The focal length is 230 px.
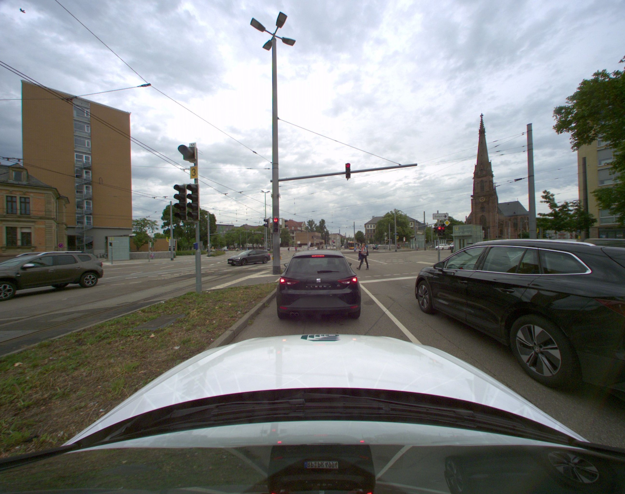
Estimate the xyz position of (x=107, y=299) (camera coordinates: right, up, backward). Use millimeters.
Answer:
(-6951, -1762, -7753)

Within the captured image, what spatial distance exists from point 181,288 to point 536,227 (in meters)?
23.4

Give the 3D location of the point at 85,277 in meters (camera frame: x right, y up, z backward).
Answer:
(-10.54, -1.44, -10.65)

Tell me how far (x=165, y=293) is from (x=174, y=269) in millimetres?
12436

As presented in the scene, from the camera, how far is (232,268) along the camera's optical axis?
18.7 m

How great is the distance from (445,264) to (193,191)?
7.03m

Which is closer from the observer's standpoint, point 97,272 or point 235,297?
point 235,297

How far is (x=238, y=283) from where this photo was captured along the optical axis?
10.1 meters

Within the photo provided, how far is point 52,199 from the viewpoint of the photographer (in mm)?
35818

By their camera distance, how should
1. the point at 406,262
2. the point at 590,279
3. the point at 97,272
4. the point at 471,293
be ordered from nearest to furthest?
1. the point at 590,279
2. the point at 471,293
3. the point at 97,272
4. the point at 406,262

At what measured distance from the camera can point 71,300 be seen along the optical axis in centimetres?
753

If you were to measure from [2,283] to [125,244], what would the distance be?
40627mm

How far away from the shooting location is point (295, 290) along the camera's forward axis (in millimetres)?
4432

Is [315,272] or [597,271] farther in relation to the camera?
[315,272]

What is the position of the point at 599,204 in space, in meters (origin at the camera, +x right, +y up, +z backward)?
(32.60, 4.71, -27.01)

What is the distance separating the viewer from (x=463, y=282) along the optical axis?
397cm

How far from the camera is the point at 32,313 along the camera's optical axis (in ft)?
19.7

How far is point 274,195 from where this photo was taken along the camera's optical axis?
13186 mm

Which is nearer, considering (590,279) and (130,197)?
(590,279)

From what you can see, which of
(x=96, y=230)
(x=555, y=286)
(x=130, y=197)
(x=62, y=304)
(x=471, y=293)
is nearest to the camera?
(x=555, y=286)

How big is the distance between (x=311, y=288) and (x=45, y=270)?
1179 cm

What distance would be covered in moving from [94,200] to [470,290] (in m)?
79.0

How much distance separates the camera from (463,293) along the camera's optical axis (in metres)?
3.84
